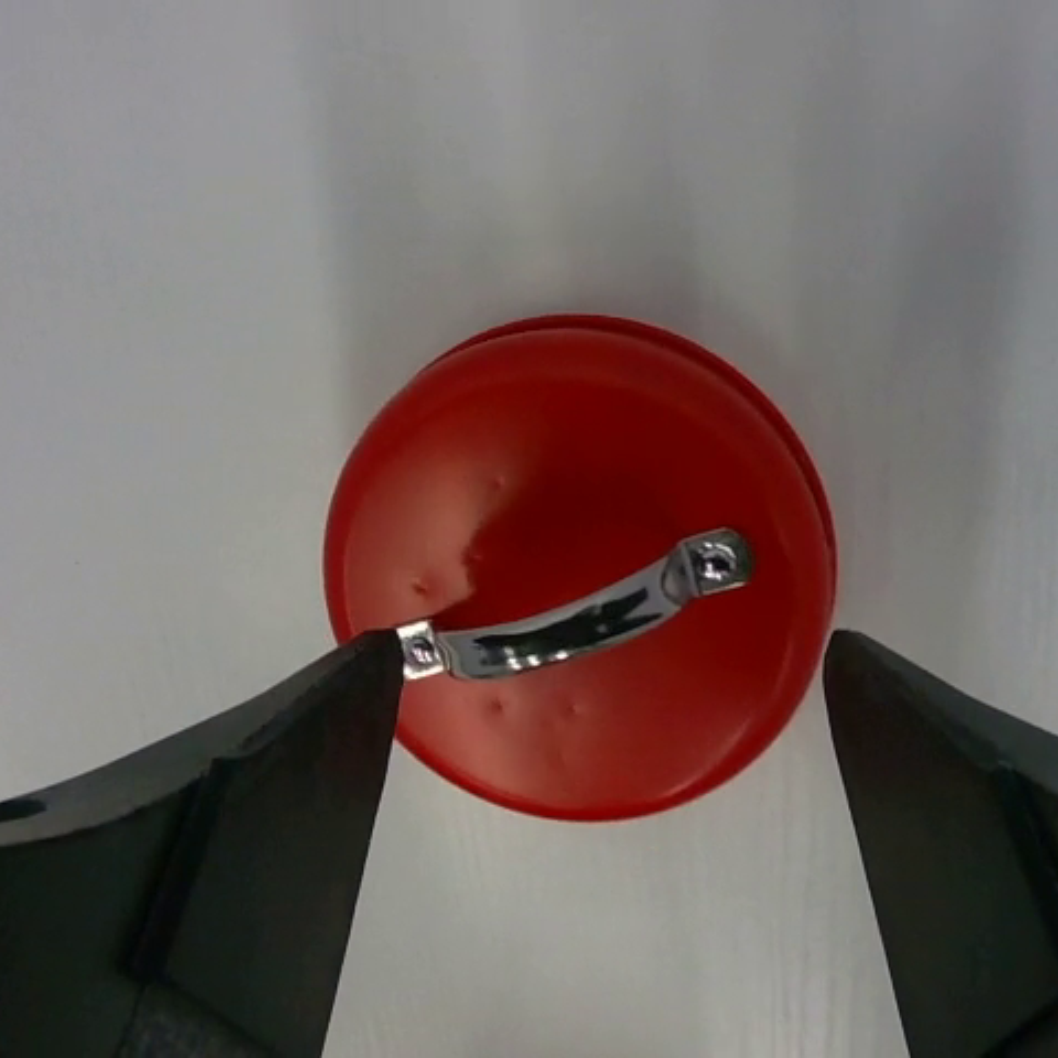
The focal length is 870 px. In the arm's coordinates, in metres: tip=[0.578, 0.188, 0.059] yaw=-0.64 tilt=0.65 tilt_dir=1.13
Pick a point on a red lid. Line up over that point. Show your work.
Red lid: pixel (563, 446)
Spot straight below the gripper: (617, 632)
Gap right in the image ≈ -0.012 m
Gap up in the image ≈ 0.032 m
Image right, in the arm's axes = (cos(yaw), sin(yaw)) = (cos(-0.64), sin(-0.64)) = (0.802, -0.597)
Image up, in the arm's axes = (-sin(yaw), cos(yaw)) = (0.597, 0.802)
Move = gap right × image right + gap up × image up = -0.012 × (0.802, -0.597) + 0.032 × (0.597, 0.802) = (0.009, 0.033) m
New position = tip + move = (0.578, 0.188) + (0.009, 0.033) = (0.587, 0.221) m
Distance to move = √(0.009² + 0.033²) = 0.034 m
Already lined up (within 0.02 m)? 0.034 ≥ 0.02, so no
